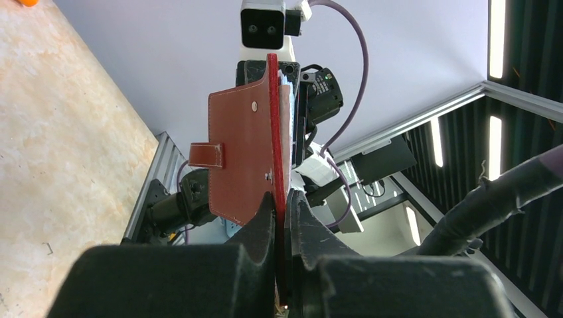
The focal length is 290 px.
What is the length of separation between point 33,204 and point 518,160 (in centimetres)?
318.0

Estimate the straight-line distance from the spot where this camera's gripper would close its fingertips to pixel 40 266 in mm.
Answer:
305

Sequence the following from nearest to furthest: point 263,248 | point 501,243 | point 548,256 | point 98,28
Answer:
point 263,248, point 98,28, point 548,256, point 501,243

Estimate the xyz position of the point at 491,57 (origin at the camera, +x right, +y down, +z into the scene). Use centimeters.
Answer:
(159.4, -79.2, 220.0)

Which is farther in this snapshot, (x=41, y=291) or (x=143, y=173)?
(x=143, y=173)

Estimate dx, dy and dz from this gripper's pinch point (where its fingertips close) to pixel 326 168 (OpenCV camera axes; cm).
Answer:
(8.1, 0.0, 42.3)

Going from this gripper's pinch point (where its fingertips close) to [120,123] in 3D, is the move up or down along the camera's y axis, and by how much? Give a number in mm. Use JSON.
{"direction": "up", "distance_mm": 91}

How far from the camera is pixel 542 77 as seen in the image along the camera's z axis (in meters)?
1.88

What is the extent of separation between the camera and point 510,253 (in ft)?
10.50

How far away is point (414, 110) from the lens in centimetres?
88.9

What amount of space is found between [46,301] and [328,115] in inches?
14.60

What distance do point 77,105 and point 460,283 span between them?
0.57m

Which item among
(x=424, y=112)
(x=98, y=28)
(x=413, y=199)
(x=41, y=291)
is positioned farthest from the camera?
(x=413, y=199)

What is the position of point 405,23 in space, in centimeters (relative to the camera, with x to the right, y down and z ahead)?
(31.1, -35.3, 73.8)

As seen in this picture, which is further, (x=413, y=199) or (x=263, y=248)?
(x=413, y=199)

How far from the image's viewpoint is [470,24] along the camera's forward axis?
773 mm

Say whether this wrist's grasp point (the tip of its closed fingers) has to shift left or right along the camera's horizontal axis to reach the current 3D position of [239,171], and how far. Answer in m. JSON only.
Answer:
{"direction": "left", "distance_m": 0.027}

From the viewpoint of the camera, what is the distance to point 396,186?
466.5 cm

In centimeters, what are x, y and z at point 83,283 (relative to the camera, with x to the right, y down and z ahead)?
(-2.3, 1.4, 3.2)

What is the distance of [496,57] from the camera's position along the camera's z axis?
215.6 centimetres

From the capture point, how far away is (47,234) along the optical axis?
0.32 metres

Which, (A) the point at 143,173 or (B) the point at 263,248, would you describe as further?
(A) the point at 143,173

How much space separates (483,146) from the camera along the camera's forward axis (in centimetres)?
282.9

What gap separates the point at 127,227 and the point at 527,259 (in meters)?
3.87

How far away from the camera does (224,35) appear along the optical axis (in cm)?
66.8

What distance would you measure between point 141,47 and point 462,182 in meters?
3.77

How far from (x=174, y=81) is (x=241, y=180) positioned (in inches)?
24.59
